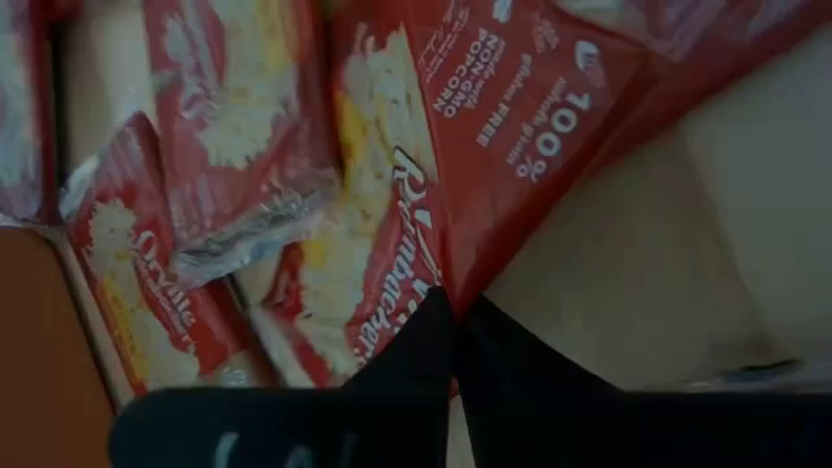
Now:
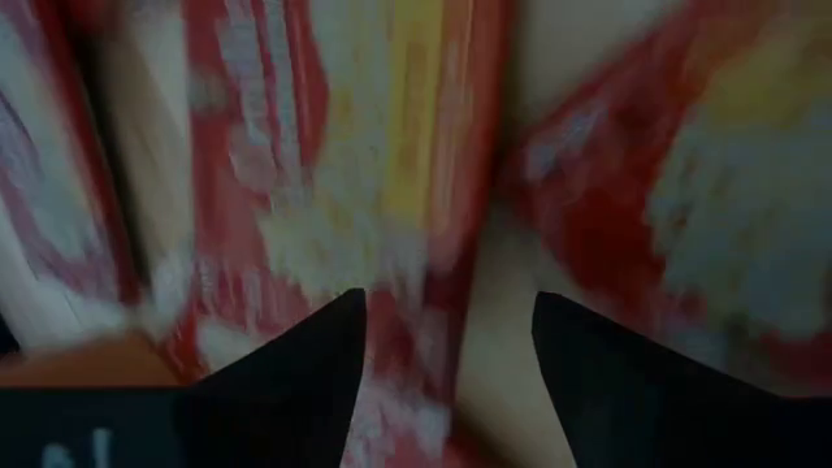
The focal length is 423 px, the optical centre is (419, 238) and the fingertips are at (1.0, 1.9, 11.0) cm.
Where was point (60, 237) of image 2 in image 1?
[6, 169]
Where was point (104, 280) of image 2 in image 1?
[30, 201]
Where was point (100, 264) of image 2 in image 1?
[30, 187]
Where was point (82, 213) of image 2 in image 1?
[28, 146]
